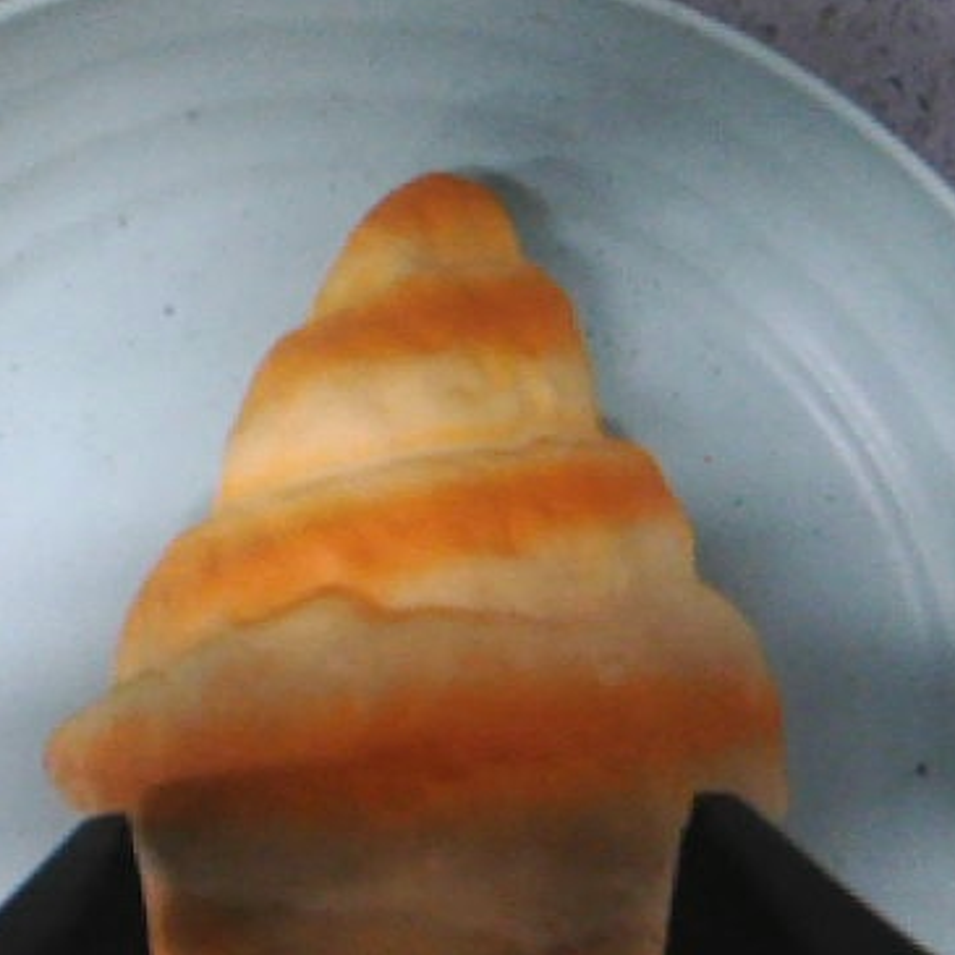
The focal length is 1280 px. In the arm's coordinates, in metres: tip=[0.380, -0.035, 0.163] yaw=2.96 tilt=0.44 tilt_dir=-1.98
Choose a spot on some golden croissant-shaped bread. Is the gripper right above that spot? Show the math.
Golden croissant-shaped bread: at (430, 692)
Spot straight below the gripper: (421, 888)
Gap right in the picture: about 0.002 m
Gap up in the picture: about 0.019 m
Picture right, in the arm's axes = (cos(yaw), sin(yaw)) = (cos(2.96), sin(2.96)) = (-0.984, 0.181)
Picture up, in the arm's axes = (-sin(yaw), cos(yaw)) = (-0.181, -0.984)
Move = gap right * picture right + gap up * picture up = 0.002 * (-0.984, 0.181) + 0.019 * (-0.181, -0.984) = (-0.005, -0.018) m
New position = tip + move = (0.380, -0.035) + (-0.005, -0.018) = (0.375, -0.053) m
Distance to move = sqrt((-0.005)^2 + (-0.018)^2) = 0.019 m
Lined up (within 0.02 m)? 0.019 < 0.02, so yes
